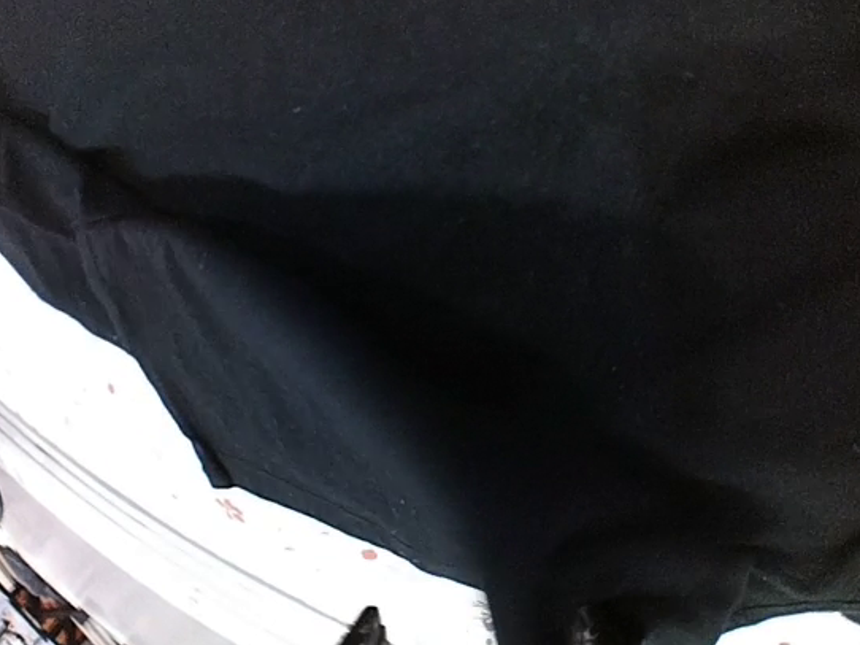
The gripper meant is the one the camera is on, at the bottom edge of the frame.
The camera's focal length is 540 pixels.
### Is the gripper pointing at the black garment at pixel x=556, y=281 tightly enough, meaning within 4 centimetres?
Nope.

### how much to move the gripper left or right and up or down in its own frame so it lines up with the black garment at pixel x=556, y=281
Right 1.8 centimetres / up 5.0 centimetres.

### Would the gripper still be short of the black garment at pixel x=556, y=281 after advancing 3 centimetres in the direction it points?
Yep.

